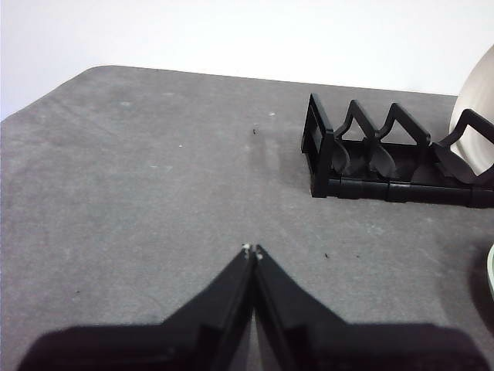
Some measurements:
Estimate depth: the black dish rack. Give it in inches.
17.4 inches, roughly.
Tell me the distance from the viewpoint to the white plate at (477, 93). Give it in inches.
It's about 17.7 inches away.
